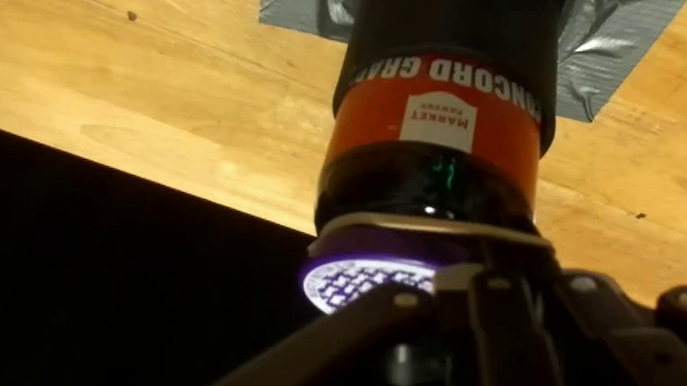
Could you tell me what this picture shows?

A dark bottle-like container with an orange Concord grape label and a tan band around it stands by a light wooden surface with silver tape, with dark gripper fingers near its purple-rimmed end.

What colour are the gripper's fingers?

The gripper's fingers look black or very dark.

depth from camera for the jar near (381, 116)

Somewhere near 0.189 m.

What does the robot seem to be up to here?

Handling a container, perhaps its lid

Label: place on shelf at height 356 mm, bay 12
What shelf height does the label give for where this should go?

The label gives a shelf height of 356 mm.

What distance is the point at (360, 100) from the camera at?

About 0.199 m.

